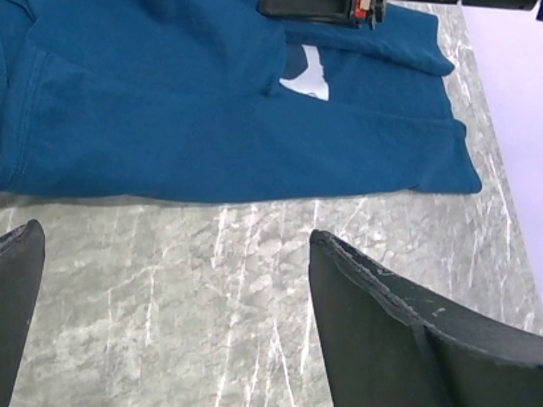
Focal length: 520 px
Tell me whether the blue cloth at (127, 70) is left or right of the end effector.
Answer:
left
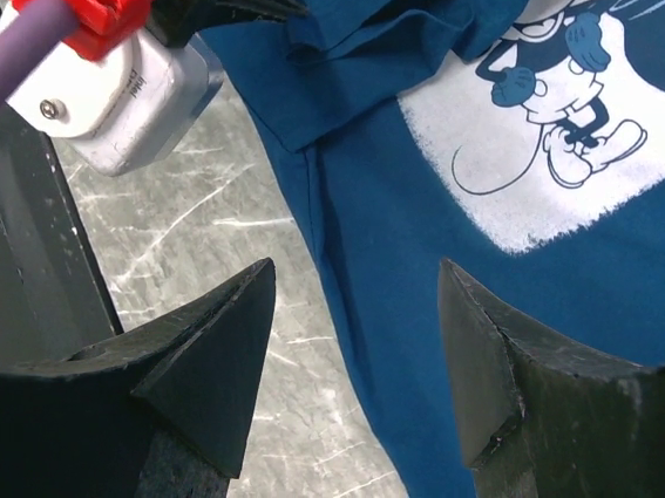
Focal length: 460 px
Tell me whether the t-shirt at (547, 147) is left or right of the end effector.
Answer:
right
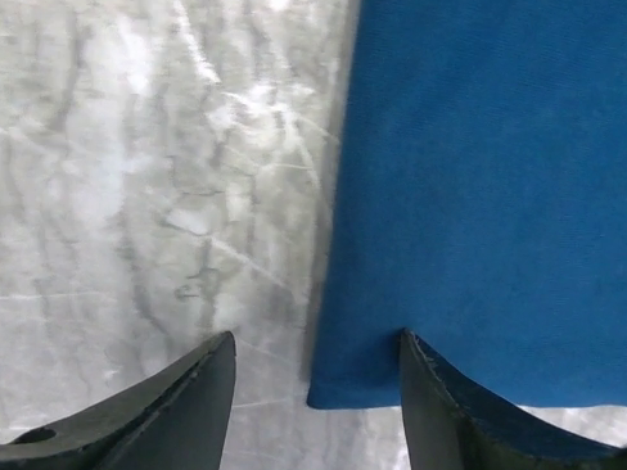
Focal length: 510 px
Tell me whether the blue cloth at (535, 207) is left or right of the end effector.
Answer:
right
